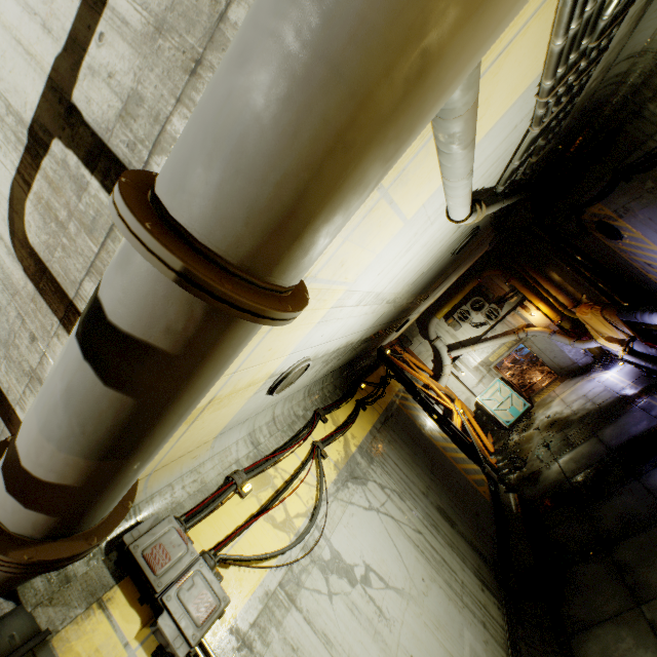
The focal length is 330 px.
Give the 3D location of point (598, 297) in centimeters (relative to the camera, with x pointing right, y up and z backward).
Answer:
(1280, 148, -1555)

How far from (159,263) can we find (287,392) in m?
5.68

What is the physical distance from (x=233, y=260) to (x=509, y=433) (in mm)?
18247

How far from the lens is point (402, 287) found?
259 inches

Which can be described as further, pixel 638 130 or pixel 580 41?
pixel 638 130

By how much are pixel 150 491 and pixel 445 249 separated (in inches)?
252

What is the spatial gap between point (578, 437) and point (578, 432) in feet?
1.05

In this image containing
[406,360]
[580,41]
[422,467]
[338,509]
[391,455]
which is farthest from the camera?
[406,360]

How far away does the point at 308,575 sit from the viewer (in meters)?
4.55

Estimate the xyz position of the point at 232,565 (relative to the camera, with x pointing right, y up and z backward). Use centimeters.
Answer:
(-116, -287, -399)

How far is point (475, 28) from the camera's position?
70 cm

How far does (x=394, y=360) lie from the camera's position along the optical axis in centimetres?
1541

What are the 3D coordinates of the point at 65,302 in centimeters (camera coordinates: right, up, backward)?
(-157, 16, -195)

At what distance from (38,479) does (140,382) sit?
0.63 metres

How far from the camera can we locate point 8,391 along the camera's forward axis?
2.28 meters

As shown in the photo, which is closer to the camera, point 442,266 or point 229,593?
point 229,593

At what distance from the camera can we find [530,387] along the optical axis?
1850 centimetres

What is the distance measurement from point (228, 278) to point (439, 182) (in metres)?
3.00

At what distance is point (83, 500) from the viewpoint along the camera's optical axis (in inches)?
49.8

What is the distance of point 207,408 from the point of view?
133 inches

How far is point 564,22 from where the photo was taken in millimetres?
2100

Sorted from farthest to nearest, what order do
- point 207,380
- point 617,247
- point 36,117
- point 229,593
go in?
point 617,247 → point 229,593 → point 36,117 → point 207,380

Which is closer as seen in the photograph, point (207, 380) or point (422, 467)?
point (207, 380)
